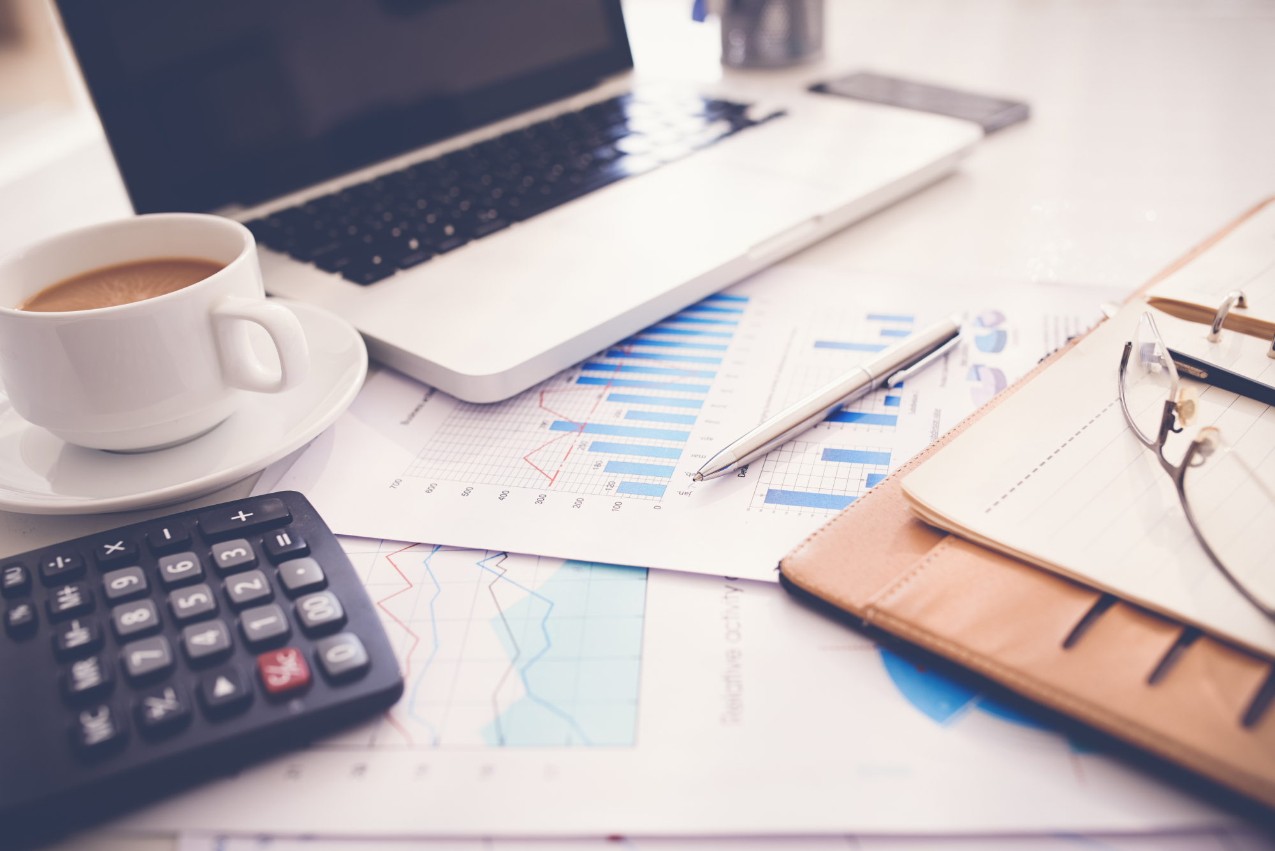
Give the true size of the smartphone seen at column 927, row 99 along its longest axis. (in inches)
5.0 in
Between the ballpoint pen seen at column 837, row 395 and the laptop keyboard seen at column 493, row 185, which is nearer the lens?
the ballpoint pen
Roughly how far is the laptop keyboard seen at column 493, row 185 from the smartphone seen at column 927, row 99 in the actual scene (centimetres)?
27.3 cm
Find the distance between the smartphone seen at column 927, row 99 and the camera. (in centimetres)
62.1 cm
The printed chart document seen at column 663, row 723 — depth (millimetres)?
277 mm
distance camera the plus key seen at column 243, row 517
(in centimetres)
31.8 cm
